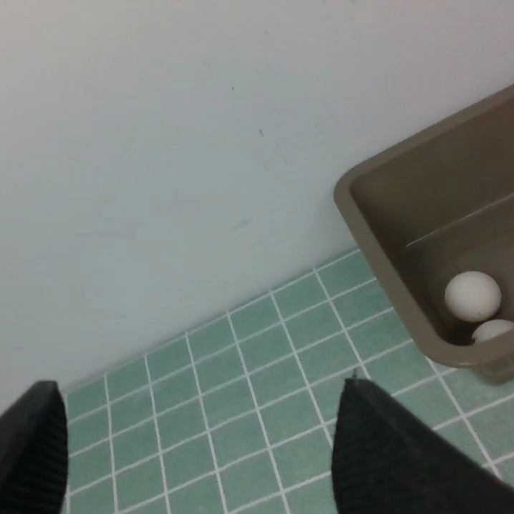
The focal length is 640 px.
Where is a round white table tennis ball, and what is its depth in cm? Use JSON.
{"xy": [473, 291], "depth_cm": 49.5}
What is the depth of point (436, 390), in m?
0.490
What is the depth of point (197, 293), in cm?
62.1
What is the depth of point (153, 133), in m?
0.498
